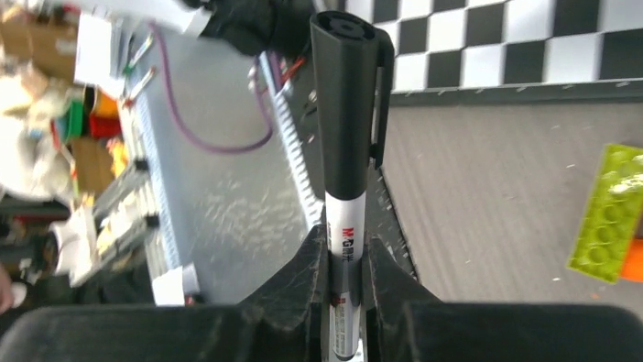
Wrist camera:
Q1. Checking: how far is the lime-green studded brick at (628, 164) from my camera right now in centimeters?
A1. 27.2

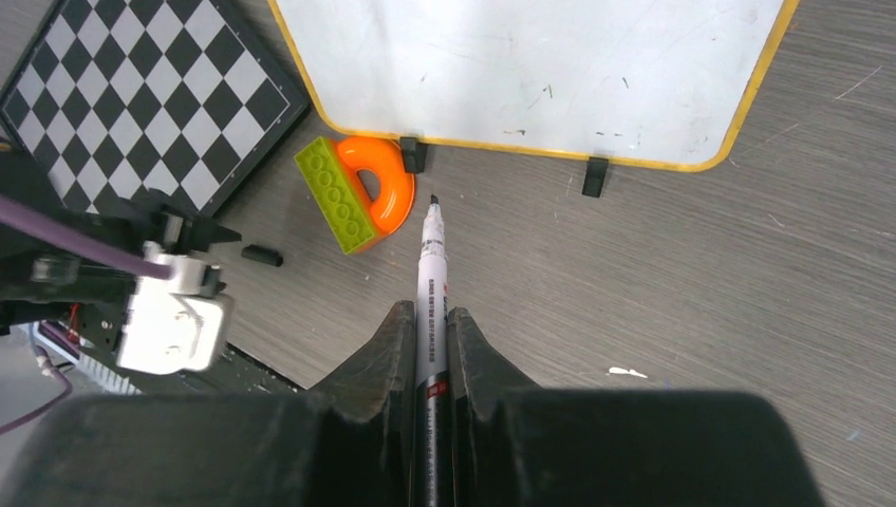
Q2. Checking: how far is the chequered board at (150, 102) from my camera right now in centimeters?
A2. 45.4

